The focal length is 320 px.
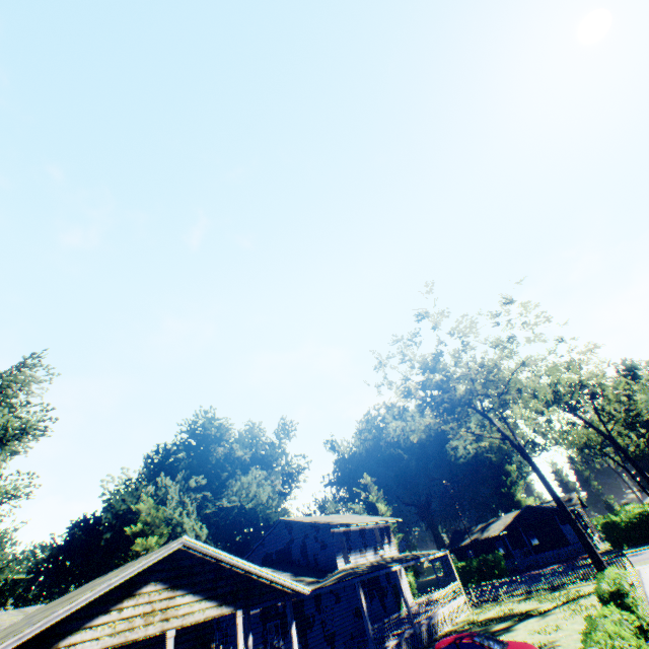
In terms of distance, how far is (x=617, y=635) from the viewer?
8.00 metres

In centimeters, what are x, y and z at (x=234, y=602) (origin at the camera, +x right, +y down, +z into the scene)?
(-312, 968, 1128)

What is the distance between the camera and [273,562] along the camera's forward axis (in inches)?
1163

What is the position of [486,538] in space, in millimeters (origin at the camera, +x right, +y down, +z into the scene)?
(26106, 34617, 52375)

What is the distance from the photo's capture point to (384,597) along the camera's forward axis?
27750 mm

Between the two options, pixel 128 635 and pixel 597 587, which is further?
pixel 597 587

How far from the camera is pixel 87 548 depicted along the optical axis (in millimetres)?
36688

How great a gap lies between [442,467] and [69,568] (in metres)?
63.8

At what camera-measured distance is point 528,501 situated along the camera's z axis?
67188 mm

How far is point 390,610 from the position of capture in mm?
27438

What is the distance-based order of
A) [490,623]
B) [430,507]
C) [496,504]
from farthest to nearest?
[430,507] → [496,504] → [490,623]

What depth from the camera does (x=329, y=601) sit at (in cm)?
2322

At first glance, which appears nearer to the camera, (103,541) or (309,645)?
(309,645)

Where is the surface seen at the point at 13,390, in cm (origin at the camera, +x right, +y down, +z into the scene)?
(-3433, 734, 3584)

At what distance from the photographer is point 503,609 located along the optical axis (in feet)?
79.8

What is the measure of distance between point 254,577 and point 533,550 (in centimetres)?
5499

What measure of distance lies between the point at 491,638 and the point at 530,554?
48.0 metres

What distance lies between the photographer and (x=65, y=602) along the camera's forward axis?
28.3ft

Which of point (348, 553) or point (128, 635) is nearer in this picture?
point (128, 635)

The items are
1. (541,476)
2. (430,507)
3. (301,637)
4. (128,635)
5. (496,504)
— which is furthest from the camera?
(430,507)

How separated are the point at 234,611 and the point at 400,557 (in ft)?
72.0

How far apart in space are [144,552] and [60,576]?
1569 cm

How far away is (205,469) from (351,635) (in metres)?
28.4
